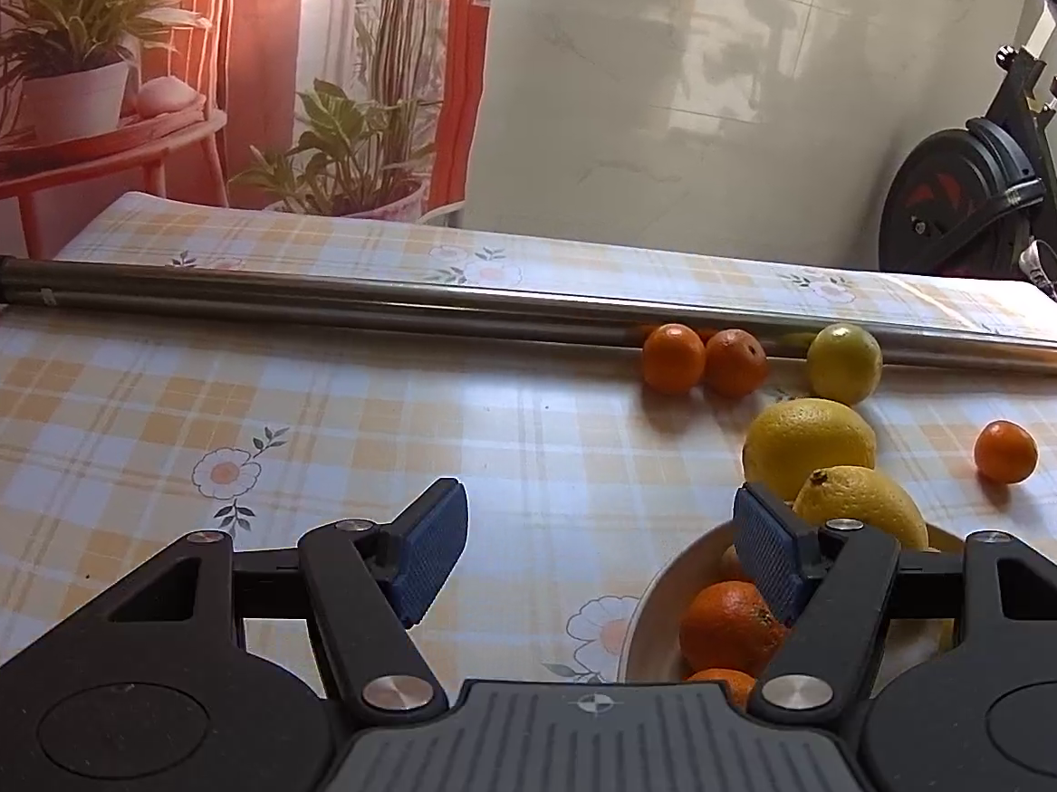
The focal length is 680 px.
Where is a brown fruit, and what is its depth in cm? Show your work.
Position in the image: (737, 364)
Edges: (734, 397), (739, 330)
Span in the image = sqrt((739 - 734)^2 + (397 - 330)^2) = 67 px
Actual span: about 3.7 cm
Distance from the camera = focal length * actual span / span in the image = 680 * 3.7 / 67 = 37.6 cm
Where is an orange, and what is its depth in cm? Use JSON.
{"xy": [1004, 454], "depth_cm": 33.1}
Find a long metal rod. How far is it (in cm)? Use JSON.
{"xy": [270, 299], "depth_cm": 34.3}
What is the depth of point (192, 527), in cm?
23.1
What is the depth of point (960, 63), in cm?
142.3
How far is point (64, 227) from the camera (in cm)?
64.4
